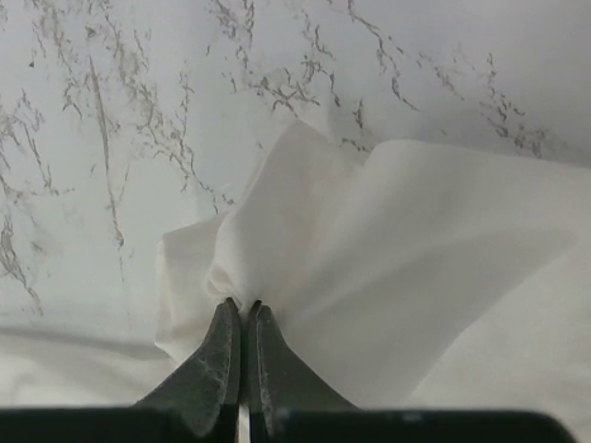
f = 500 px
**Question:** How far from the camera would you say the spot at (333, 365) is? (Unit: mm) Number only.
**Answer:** 189

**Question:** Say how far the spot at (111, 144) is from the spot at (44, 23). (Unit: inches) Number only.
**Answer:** 2.6

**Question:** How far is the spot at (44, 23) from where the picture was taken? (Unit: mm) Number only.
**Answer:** 225

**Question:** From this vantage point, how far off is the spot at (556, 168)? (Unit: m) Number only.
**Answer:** 0.169

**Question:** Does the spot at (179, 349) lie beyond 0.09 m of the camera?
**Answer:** yes

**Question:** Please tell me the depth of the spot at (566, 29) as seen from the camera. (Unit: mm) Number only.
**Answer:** 170

